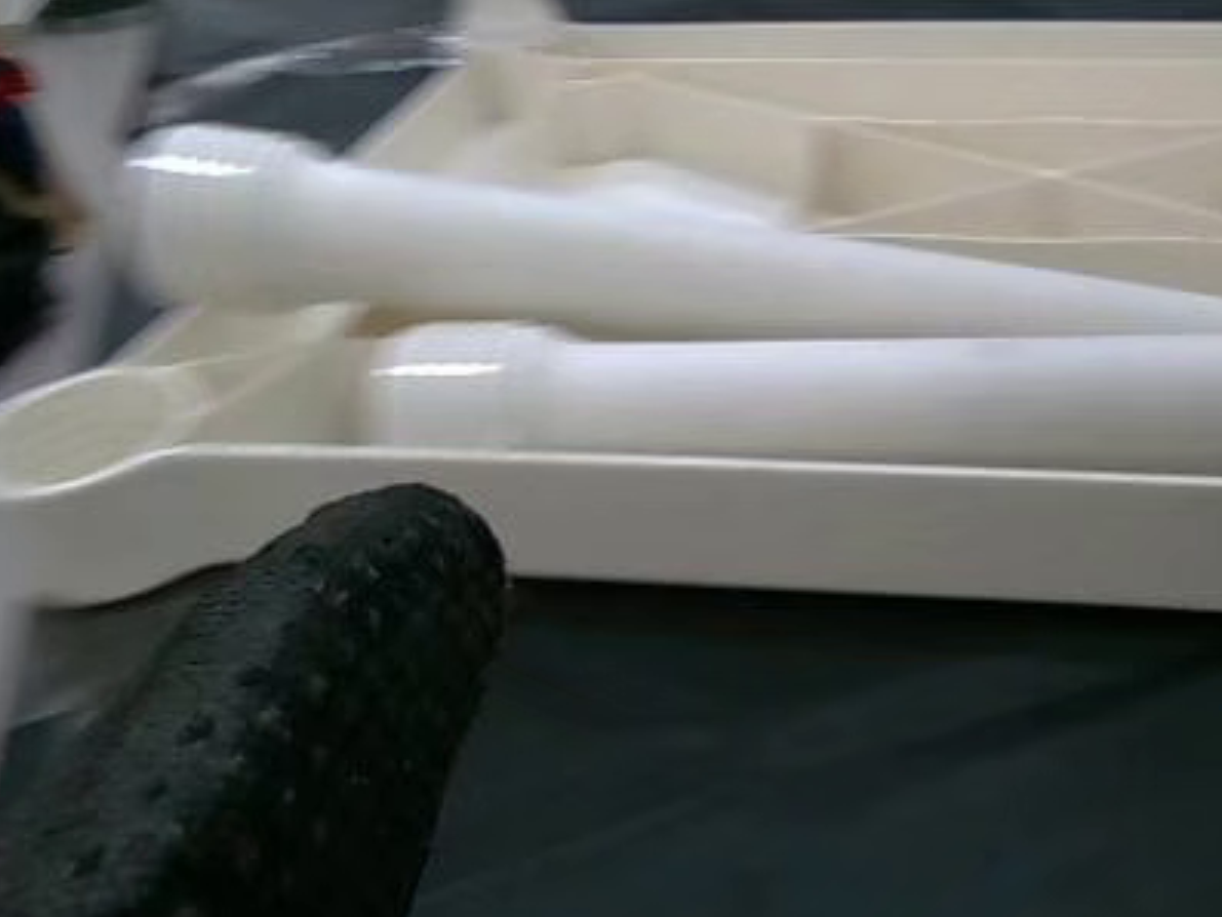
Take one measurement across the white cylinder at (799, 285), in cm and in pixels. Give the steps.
True size: about 25.8 cm
Opposite edges: (129, 205), (1186, 332)
Size in the image = sqrt((1186 - 129)^2 + (332 - 205)^2) = 1065 px
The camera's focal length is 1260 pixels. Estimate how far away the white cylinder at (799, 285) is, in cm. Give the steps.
Depth = focal length * true size / size in the image = 1260 * 25.8 / 1065 = 30.5 cm
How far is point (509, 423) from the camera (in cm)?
28.8
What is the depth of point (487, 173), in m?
0.445
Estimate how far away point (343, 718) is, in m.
0.071
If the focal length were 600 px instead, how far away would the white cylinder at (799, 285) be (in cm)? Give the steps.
Depth = focal length * true size / size in the image = 600 * 25.8 / 1065 = 14.5 cm
